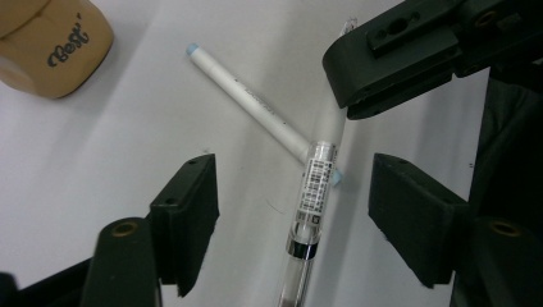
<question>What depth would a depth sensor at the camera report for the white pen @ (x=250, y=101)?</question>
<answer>The white pen @ (x=250, y=101) sits about 19.1 centimetres away.</answer>
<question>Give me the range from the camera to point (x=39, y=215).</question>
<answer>I'd estimate 18.9 centimetres.</answer>
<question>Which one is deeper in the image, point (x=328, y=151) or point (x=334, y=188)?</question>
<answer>Point (x=334, y=188) is farther.</answer>
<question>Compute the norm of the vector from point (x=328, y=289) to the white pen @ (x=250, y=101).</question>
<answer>I'd say 12.9 centimetres.</answer>
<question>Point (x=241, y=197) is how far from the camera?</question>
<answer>Depth: 18.4 centimetres.</answer>
